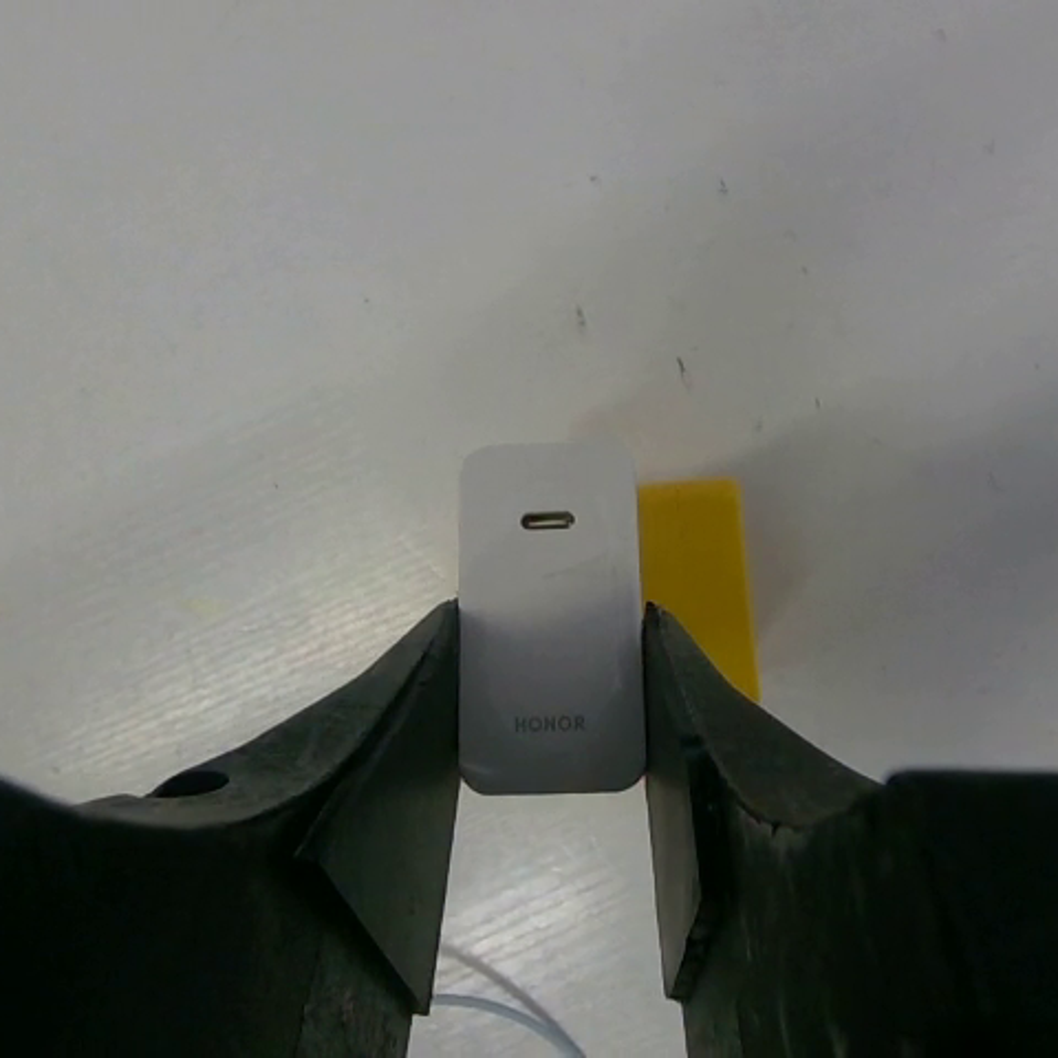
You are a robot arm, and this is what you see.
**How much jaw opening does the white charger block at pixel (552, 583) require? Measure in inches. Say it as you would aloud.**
One inch.

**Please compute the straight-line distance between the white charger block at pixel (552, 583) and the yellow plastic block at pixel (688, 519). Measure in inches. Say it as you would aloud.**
Three inches.

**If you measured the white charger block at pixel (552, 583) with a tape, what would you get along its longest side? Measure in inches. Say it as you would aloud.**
Two inches.

